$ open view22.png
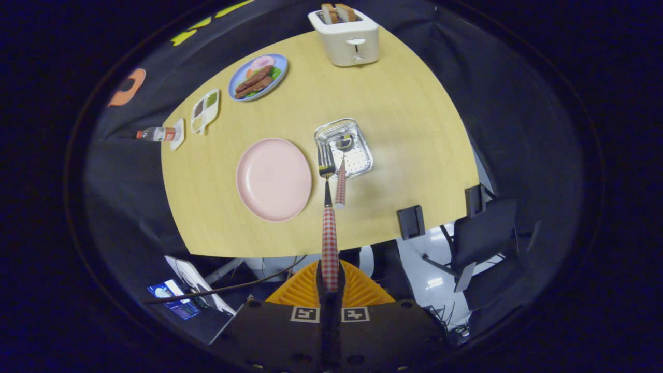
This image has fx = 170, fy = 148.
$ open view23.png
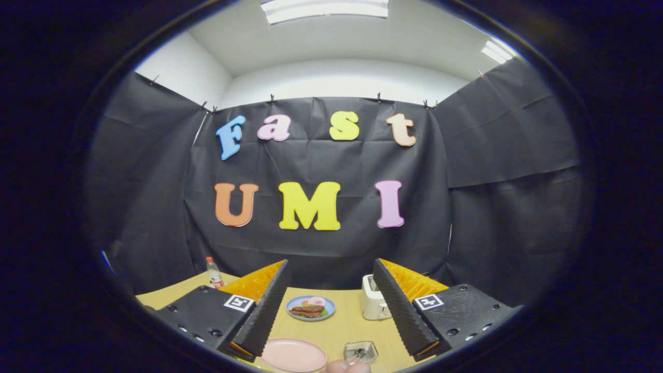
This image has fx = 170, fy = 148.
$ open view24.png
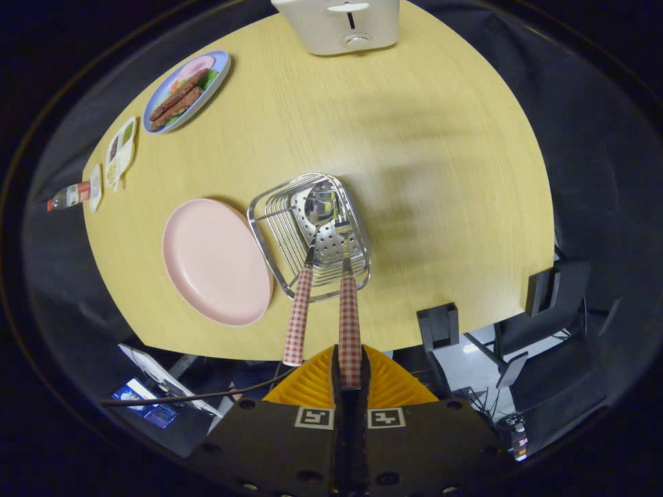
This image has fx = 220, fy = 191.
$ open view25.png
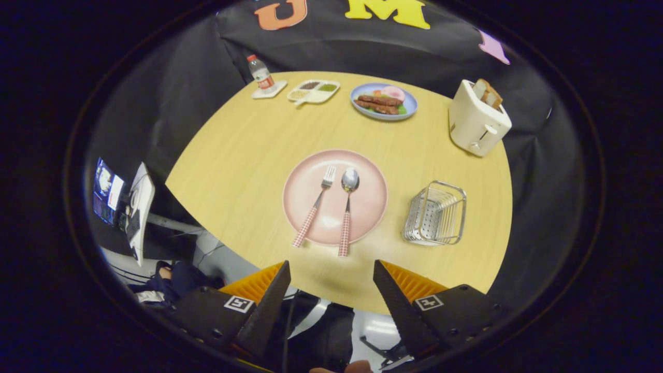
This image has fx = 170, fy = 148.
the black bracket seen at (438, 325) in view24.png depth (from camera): 24.5 cm
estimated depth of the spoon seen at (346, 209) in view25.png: 28.9 cm
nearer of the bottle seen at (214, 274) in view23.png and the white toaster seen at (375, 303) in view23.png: the white toaster
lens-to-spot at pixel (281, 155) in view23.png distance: 94.9 cm
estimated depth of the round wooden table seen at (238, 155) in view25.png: 38.2 cm
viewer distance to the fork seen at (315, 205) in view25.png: 29.1 cm
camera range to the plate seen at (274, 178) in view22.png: 36.1 cm
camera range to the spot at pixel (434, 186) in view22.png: 30.8 cm
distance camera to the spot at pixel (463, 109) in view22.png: 49.5 cm
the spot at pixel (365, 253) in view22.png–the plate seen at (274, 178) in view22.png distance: 95.8 cm
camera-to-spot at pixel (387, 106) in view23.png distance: 102.6 cm
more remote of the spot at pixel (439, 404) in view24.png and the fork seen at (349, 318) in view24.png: the fork seen at (349, 318) in view24.png
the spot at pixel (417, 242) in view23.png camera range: 85.0 cm
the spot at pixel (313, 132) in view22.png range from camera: 34.0 cm
